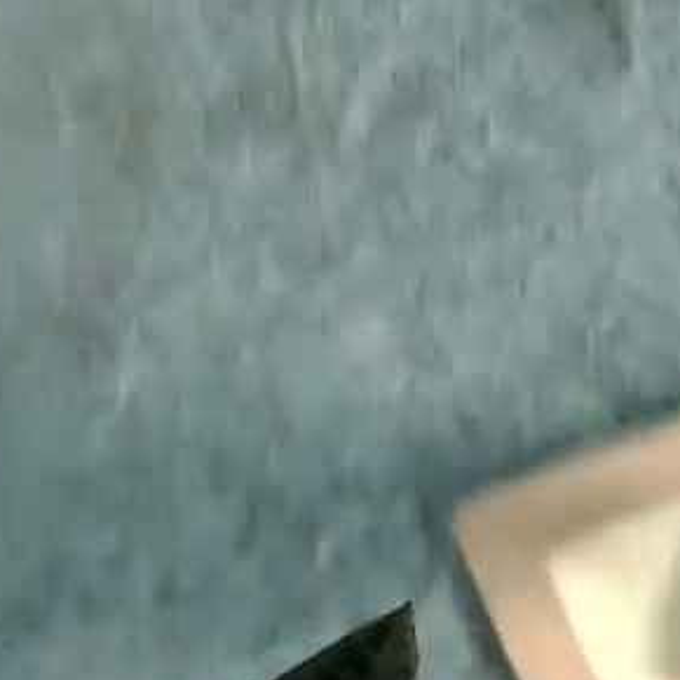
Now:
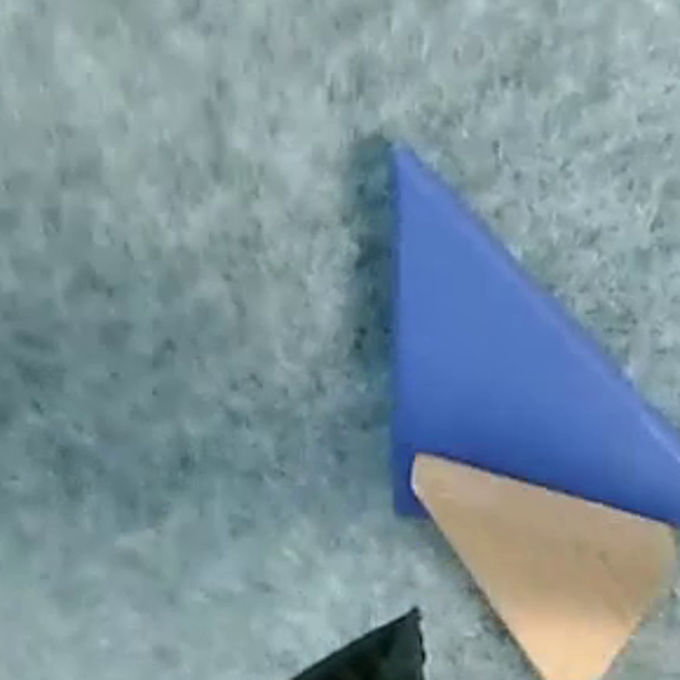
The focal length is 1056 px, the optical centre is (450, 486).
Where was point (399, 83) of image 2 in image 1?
out of view
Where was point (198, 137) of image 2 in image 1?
out of view
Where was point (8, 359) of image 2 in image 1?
out of view
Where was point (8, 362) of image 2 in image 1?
out of view
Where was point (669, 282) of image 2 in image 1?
out of view
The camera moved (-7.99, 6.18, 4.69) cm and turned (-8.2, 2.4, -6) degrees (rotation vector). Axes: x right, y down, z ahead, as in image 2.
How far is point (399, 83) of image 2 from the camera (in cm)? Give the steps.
In image 1: out of view, so can't triangulate
Depth by eye ≈ 13.0 cm
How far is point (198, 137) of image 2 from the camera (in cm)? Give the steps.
In image 1: out of view, so can't triangulate
Depth by eye ≈ 13.4 cm
